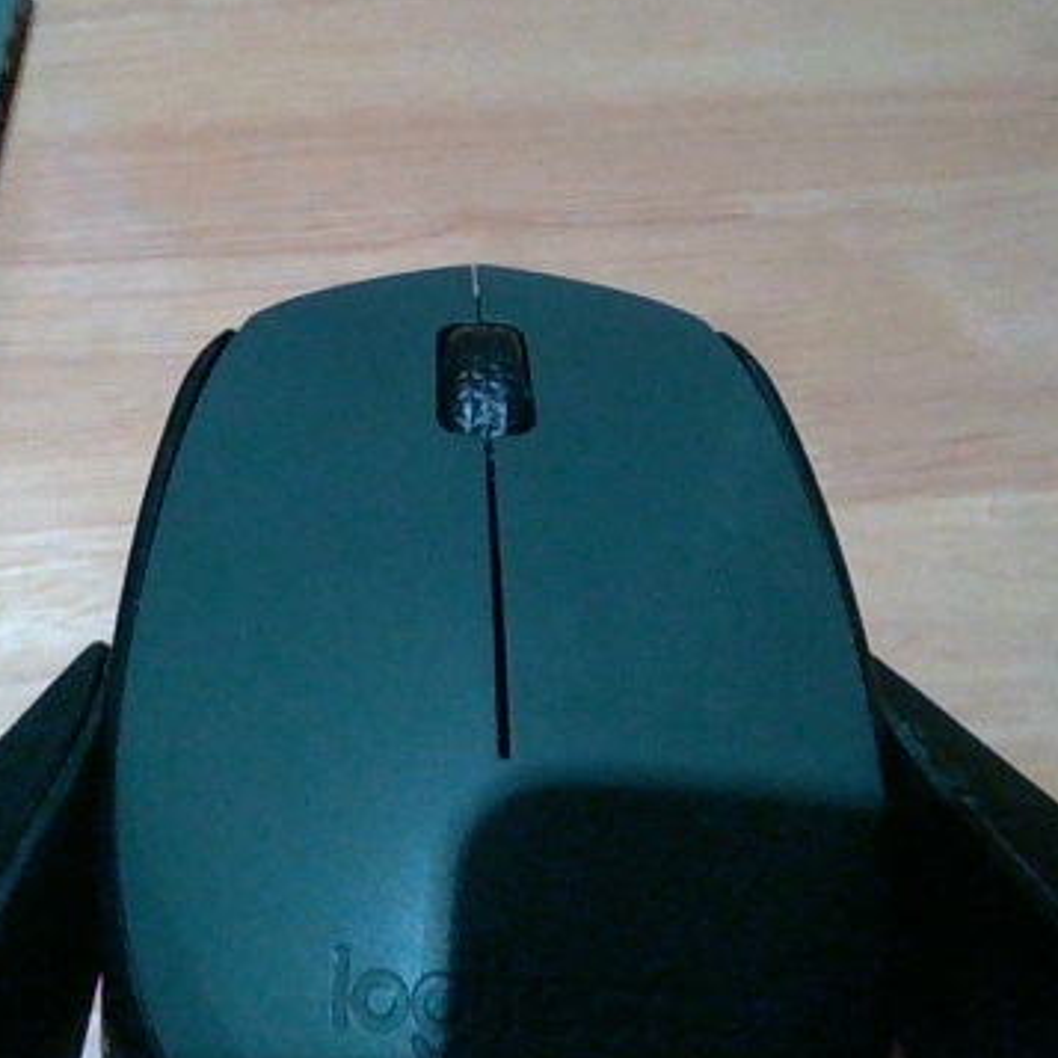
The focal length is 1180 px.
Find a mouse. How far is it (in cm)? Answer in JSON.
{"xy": [493, 819], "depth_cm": 7.5}
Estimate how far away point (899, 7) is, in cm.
27.5
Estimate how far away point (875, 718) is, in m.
0.086
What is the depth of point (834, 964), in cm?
7.3
